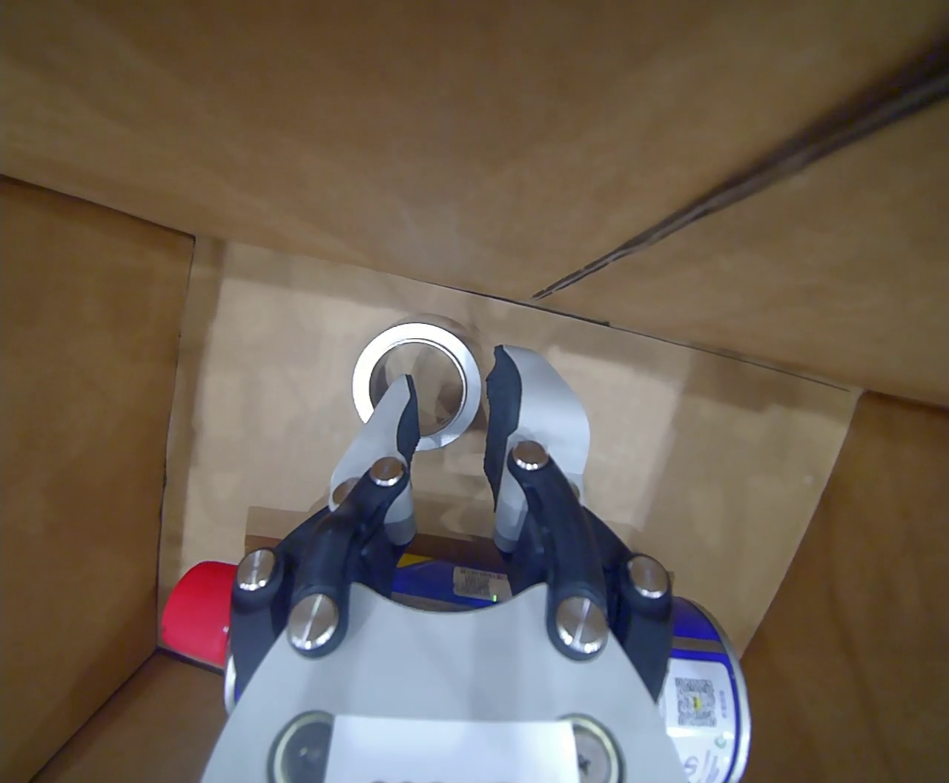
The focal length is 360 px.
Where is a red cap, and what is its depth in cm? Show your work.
Pixel: (193, 613)
Edges: (190, 658), (202, 562)
Apparent span = sqrt((202 - 190)^2 + (658 - 562)^2) = 97 px
Physical span: about 3.3 cm
Distance = focal length * physical span / apparent span = 360 * 3.3 / 97 = 12.2 cm
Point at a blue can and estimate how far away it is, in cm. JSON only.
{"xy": [703, 668], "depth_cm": 10.1}
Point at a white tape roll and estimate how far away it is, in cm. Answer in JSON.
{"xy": [385, 347], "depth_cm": 13.6}
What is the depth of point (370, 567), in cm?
7.3
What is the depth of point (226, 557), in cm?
16.3
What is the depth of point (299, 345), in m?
0.146
